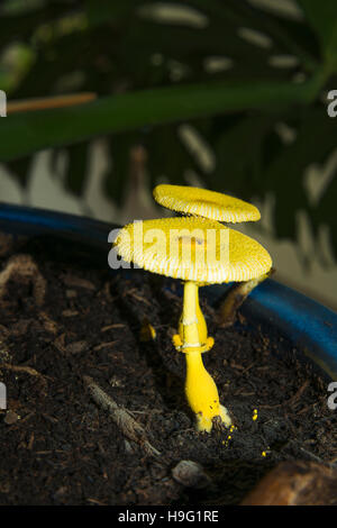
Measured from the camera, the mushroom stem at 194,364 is 10.6in away.
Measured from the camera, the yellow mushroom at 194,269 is 9.3in away.
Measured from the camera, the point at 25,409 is 10.9in away.
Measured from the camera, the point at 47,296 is 13.6in away.
